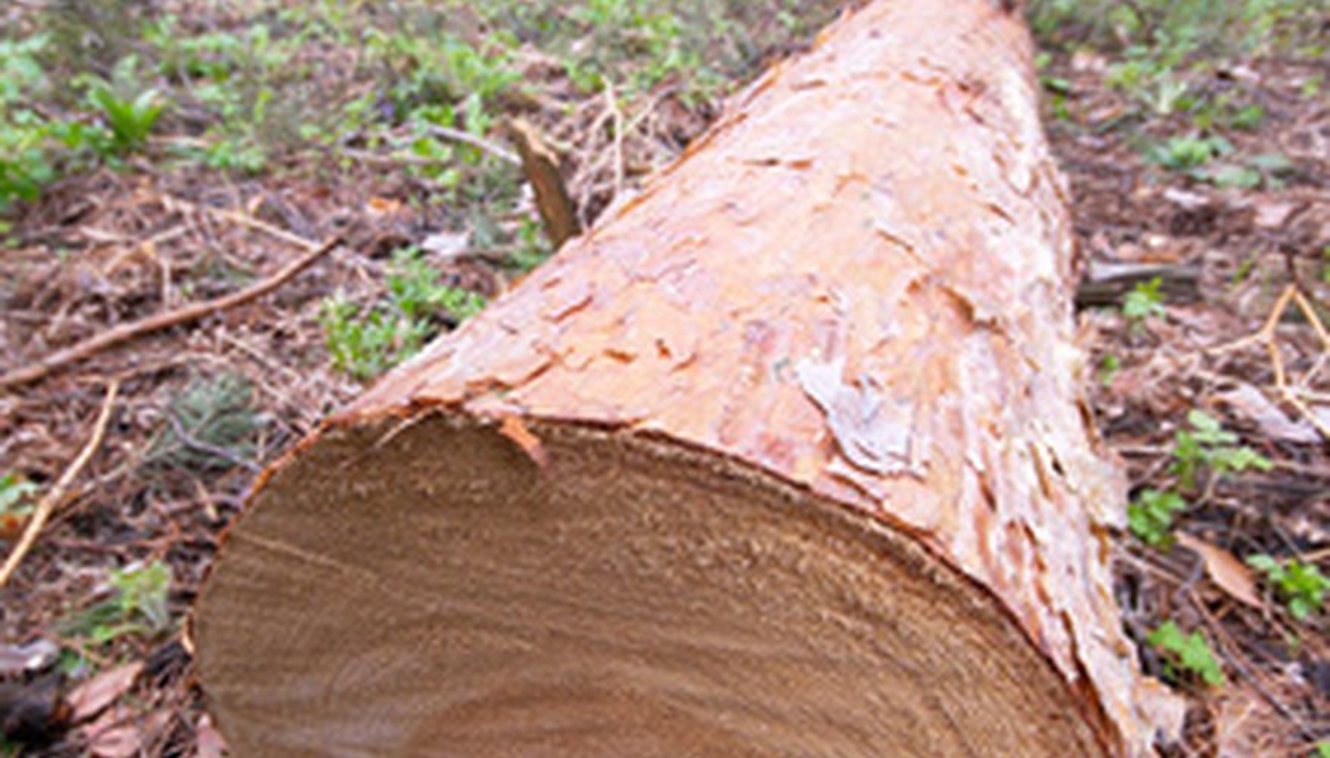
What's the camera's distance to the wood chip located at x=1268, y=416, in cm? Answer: roughly 53.9 cm
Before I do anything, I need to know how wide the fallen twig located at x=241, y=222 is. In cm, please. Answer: roughly 0.8 cm
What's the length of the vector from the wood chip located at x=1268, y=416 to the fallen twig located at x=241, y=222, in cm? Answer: roughly 67.8 cm
